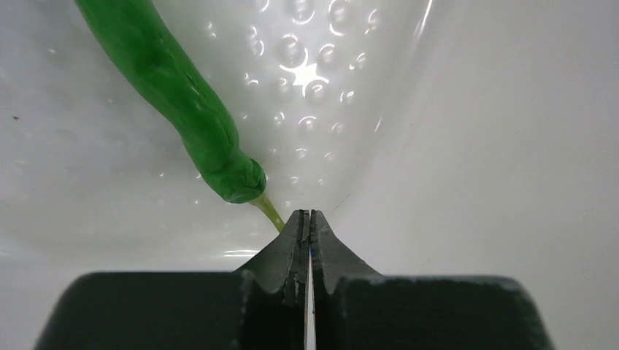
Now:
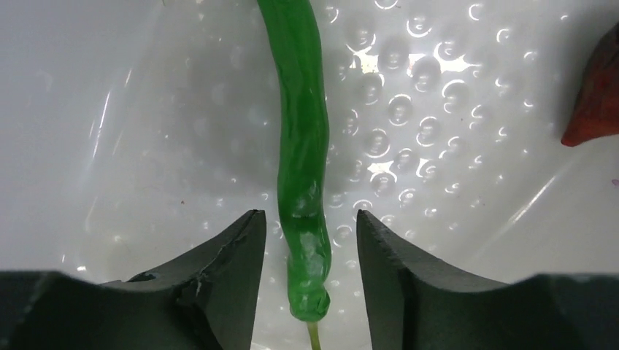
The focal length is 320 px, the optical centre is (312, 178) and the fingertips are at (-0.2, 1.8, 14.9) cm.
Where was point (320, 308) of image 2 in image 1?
[250, 181]
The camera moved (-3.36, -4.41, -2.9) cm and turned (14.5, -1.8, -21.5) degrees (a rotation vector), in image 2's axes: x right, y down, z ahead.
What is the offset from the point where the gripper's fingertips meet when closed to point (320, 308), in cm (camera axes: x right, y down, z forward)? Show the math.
Same point in image 1: (250, 181)
Lens distortion: small
With the camera's turn undone = (250, 181) rotated by (-14.5, 1.8, 21.5) degrees = (247, 240)
Disparity in x = 247 - 320 = -73 px
Pixels from centre = 247 - 312 = -65 px
Depth = (focal length * move right - pixels from centre * move ahead) / disparity = (320 * (-3.36) - (-65) * (-2.9)) / (-73) = (-1075.2 - 188.5) / (-73) = -1263.7 / (-73) = 17.3 cm
Right of the camera = (x - centre x) * depth / focal length = (320 - 312) * 17.3 / 320 = 0.4 cm
Down from the camera = (y - centre y) * depth / focal length = (308 - 178) * 17.3 / 320 = 7.0 cm
Offset = (right, down, depth) - fingertips = (0.4, 7.0, 17.3) - (-0.2, 1.8, 14.9) = (0.6, 5.2, 2.4) cm
Between the fingers? no
